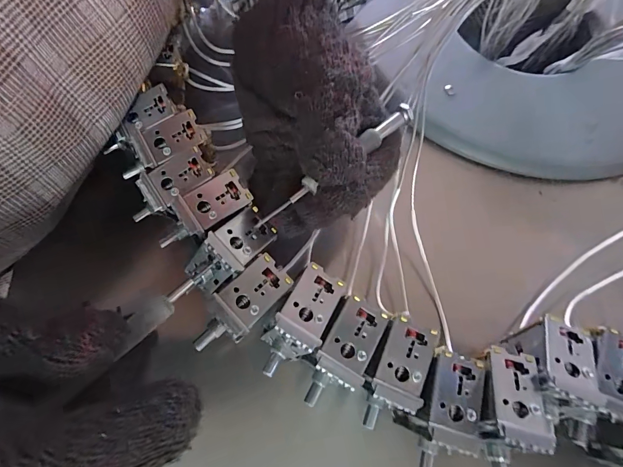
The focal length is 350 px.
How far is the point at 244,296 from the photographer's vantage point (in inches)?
6.47

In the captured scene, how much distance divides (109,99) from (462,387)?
220mm

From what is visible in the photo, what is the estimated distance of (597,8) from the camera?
1.116ft

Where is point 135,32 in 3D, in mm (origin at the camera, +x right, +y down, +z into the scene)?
(-92, -104, 175)

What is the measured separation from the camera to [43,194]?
165mm

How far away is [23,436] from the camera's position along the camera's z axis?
3.60 inches

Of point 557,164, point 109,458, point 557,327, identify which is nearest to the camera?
point 109,458

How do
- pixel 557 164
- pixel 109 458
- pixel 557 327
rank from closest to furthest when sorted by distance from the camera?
1. pixel 109 458
2. pixel 557 327
3. pixel 557 164

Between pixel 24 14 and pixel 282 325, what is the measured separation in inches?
6.75

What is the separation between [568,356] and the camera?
0.174m

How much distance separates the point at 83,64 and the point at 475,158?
26.4 centimetres

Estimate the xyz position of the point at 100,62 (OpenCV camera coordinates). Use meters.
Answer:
(-0.105, -0.085, 0.166)

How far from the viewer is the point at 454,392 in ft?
0.532

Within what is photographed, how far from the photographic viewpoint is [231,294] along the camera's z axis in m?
0.163

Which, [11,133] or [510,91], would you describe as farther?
[510,91]

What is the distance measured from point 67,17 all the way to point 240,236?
12.7cm

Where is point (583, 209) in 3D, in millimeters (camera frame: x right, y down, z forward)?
(208, -19, 299)

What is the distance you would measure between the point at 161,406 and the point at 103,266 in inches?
7.92

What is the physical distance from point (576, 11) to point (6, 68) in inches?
17.26

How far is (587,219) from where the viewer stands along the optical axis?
0.295m

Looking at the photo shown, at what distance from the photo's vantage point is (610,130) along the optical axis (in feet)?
0.972

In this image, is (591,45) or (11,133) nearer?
(11,133)
